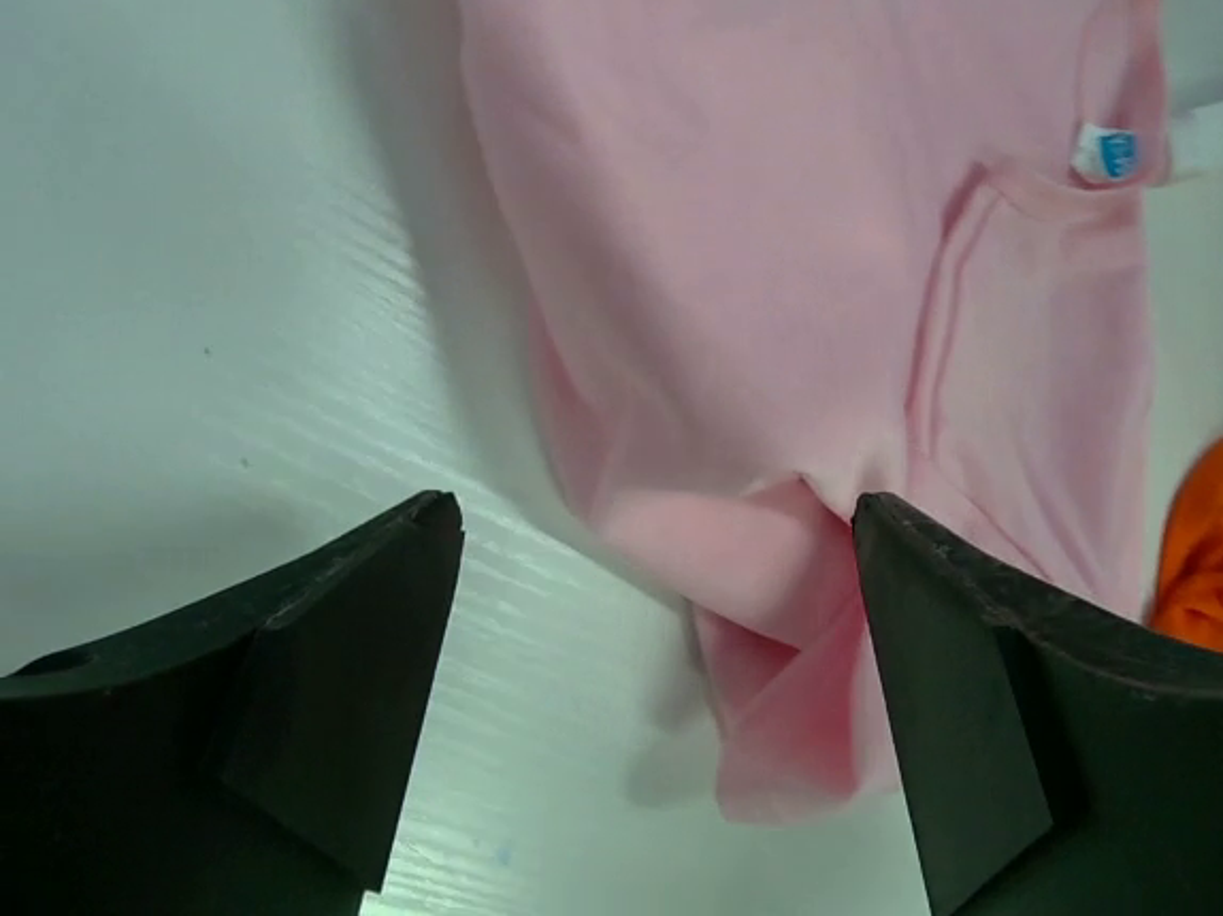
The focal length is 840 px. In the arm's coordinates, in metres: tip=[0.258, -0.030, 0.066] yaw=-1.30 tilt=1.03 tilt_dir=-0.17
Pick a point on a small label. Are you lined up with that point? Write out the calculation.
Small label: pixel (1104, 150)
Going straight down, the gripper lands at: (512, 483)
Error right in the picture ≈ 0.261 m
Error up in the picture ≈ 0.126 m
Picture right, in the arm's axes = (cos(yaw), sin(yaw)) = (cos(-1.30), sin(-1.30)) = (0.267, -0.964)
Picture up, in the arm's axes = (-sin(yaw), cos(yaw)) = (0.964, 0.267)
Move = error right × picture right + error up × picture up = 0.261 × (0.267, -0.964) + 0.126 × (0.964, 0.267) = (0.191, -0.218) m
Target = tip + move = (0.258, -0.030) + (0.191, -0.218) = (0.449, -0.248) m
Distance to move = √(0.191² + (-0.218)²) = 0.290 m
Lined up (within 0.02 m)? 0.290 ≥ 0.02, so no
